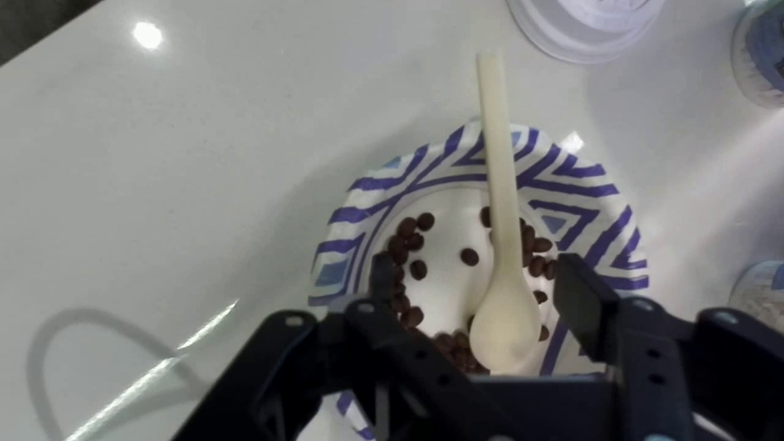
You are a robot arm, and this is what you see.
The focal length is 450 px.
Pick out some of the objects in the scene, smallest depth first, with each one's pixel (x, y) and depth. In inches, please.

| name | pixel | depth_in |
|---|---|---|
| patterned paper plate | [571, 201] | 7.8 |
| brown coffee bean | [407, 226] | 8.0 |
| brown coffee bean | [415, 242] | 8.0 |
| brown coffee bean | [418, 269] | 8.0 |
| brown coffee bean | [425, 221] | 8.1 |
| white plastic spoon | [506, 323] | 8.2 |
| brown coffee bean | [469, 256] | 8.3 |
| brown coffee bean | [528, 232] | 8.5 |
| brown coffee bean | [541, 245] | 8.6 |

